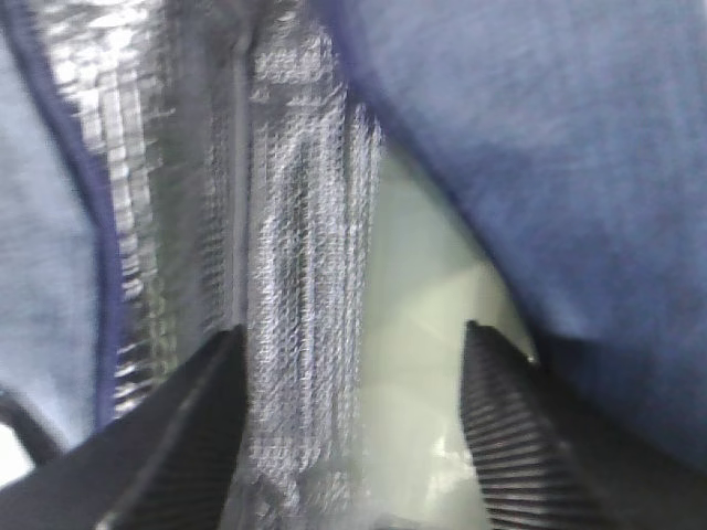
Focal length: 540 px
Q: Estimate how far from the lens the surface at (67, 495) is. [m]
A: 0.061 m.
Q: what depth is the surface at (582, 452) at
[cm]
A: 7.1 cm.
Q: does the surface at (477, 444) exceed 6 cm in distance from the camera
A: Yes.
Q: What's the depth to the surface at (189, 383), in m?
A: 0.090 m.
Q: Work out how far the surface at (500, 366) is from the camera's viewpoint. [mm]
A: 95 mm.
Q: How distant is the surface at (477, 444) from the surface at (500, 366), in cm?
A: 1.8 cm.
